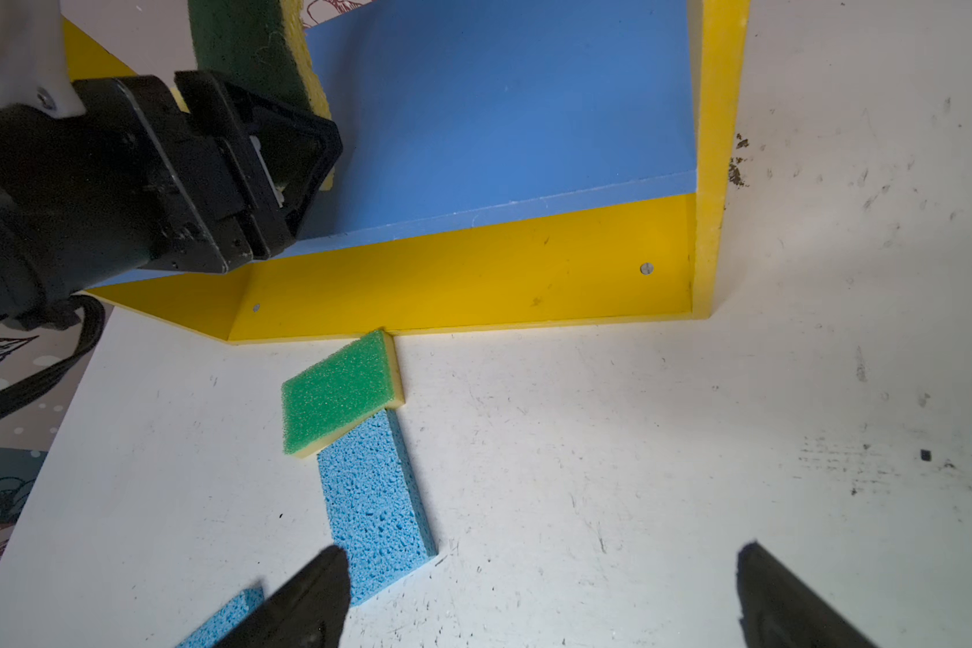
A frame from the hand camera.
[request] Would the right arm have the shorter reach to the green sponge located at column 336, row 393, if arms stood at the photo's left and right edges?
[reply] No.
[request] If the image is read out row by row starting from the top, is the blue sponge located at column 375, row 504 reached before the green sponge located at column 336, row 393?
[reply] No.
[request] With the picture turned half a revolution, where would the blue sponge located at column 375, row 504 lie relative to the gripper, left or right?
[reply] Right.
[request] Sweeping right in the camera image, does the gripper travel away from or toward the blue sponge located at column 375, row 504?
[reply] Away from.
